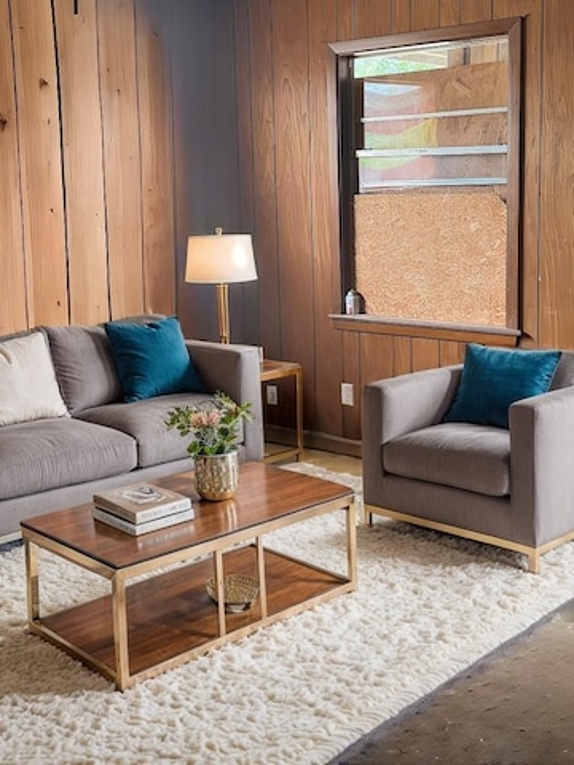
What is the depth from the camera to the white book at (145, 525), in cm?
342.0
